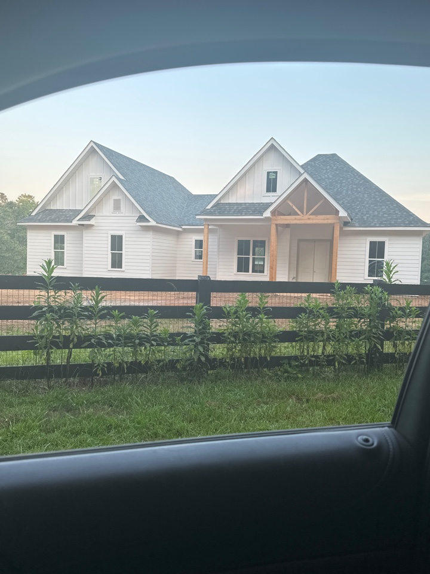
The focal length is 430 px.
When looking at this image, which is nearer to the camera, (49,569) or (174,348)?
(49,569)

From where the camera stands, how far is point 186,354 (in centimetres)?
346

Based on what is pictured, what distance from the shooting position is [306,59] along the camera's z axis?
1.11m

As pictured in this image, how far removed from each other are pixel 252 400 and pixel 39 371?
160 cm

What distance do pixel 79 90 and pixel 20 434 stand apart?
6.77 feet

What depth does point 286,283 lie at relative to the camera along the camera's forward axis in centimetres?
391

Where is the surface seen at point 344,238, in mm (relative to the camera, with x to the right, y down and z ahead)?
(3182, -1198, 10523)

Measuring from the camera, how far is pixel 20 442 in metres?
2.31

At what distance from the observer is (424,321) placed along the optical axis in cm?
114

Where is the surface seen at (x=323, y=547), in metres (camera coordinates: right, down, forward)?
(0.26, 0.62, 1.01)

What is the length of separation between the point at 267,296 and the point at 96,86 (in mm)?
2931

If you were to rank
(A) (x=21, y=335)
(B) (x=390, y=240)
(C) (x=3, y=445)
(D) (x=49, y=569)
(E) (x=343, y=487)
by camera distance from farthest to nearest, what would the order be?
1. (B) (x=390, y=240)
2. (A) (x=21, y=335)
3. (C) (x=3, y=445)
4. (E) (x=343, y=487)
5. (D) (x=49, y=569)

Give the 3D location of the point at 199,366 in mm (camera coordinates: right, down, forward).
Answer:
(-125, 647, 3498)

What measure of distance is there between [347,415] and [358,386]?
0.70 m

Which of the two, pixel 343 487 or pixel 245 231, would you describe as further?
pixel 245 231

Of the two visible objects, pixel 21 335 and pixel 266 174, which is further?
pixel 266 174

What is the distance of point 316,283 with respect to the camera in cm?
400

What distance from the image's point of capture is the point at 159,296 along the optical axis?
12.0ft

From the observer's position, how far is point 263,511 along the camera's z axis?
39.4 inches

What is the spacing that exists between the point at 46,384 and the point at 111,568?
2.57 metres

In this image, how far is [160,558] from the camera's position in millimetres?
937

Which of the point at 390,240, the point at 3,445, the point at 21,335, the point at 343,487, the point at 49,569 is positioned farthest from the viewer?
the point at 390,240

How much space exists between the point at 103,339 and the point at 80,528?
7.98ft
